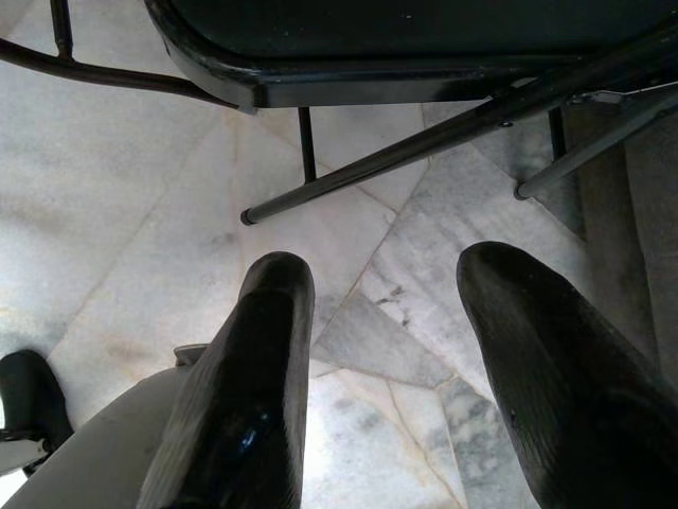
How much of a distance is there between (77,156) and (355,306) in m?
0.476

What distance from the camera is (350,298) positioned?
66.2cm

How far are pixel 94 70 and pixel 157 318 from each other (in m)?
0.341

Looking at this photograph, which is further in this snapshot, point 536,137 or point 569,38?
point 536,137

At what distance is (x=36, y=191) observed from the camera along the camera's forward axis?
63.0 centimetres

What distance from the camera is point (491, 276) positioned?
86 mm

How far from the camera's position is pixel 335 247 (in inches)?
26.06

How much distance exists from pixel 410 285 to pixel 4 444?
584 millimetres

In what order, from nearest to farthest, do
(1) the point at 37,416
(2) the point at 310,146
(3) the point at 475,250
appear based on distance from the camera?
1. (3) the point at 475,250
2. (2) the point at 310,146
3. (1) the point at 37,416

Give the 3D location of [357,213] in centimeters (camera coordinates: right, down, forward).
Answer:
(2.6, -6.0, 66.6)

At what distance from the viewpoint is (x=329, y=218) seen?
66.2cm

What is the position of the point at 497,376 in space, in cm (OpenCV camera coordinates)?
(3.2, 2.5, 8.6)

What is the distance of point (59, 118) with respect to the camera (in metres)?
0.637

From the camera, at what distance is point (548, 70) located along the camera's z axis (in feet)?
0.883

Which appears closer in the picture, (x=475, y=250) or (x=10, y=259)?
(x=475, y=250)

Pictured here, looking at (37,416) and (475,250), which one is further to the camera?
(37,416)

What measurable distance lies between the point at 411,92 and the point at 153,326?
20.71 inches

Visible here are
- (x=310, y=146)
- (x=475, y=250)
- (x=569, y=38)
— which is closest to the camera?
(x=475, y=250)

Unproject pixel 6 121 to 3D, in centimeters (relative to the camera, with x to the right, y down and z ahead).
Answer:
(-49.8, -19.6, 63.2)

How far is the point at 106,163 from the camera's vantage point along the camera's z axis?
638mm

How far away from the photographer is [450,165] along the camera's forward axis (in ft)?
2.235

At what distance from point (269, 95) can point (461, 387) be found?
1.838 ft

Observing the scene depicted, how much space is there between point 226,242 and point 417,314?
31.5cm
